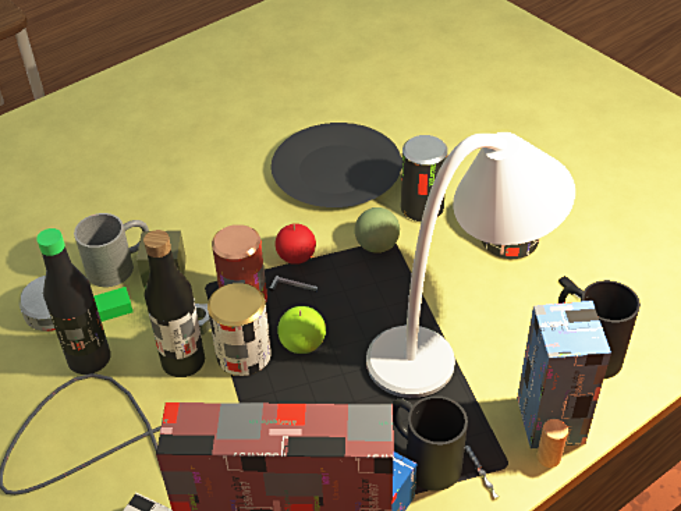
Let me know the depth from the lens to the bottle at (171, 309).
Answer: 1.21 m
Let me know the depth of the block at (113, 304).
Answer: 1.37 m
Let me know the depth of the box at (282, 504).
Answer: 0.91 m
